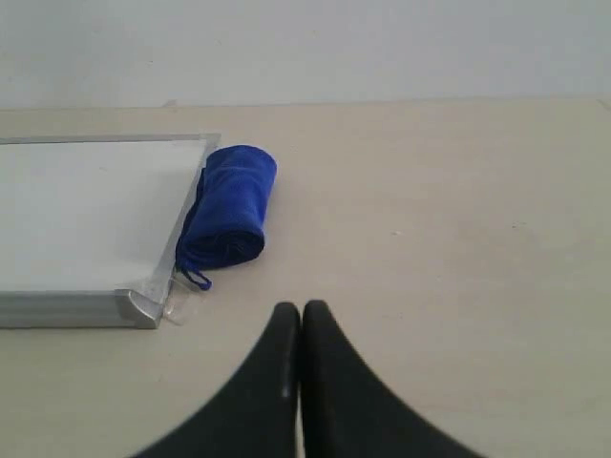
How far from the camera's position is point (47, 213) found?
47.0cm

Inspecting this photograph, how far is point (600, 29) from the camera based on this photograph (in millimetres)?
600

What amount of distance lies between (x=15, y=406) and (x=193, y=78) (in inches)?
18.44

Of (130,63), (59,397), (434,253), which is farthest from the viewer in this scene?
(130,63)

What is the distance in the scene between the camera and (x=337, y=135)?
590 mm

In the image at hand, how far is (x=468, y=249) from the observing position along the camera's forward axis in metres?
0.404

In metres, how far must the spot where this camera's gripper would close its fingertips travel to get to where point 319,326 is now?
0.019

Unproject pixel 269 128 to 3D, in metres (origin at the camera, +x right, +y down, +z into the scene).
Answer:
(-0.045, -0.106, 0.615)

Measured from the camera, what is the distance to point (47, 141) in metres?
0.602

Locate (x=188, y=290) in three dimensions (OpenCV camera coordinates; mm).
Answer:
(-93, 65, 379)

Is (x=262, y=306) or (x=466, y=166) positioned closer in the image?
(x=262, y=306)

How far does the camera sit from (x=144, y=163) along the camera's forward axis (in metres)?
0.544

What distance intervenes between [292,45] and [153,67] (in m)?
0.193

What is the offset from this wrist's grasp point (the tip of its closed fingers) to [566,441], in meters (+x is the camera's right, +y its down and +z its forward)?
(0.148, 0.099, 0.147)

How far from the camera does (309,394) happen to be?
0.096 m

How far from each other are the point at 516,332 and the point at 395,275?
9.6 centimetres

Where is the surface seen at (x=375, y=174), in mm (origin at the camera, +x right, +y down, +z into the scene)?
(77, -38, 510)

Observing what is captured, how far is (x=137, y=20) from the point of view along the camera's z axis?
0.606 meters

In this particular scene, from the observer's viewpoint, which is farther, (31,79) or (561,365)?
(31,79)

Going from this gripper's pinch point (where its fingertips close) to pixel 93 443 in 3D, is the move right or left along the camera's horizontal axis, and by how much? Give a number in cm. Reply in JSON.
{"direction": "left", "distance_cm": 12.3}

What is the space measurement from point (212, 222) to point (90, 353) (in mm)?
127

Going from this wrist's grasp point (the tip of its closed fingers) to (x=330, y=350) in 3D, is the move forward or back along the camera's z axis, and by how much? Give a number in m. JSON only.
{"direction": "back", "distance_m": 0.028}

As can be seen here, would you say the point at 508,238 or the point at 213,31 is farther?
the point at 213,31

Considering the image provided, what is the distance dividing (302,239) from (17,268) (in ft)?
0.797

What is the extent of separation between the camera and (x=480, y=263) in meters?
0.389

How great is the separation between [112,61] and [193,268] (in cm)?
39.4

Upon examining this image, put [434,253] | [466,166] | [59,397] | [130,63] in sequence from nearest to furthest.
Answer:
1. [59,397]
2. [434,253]
3. [466,166]
4. [130,63]
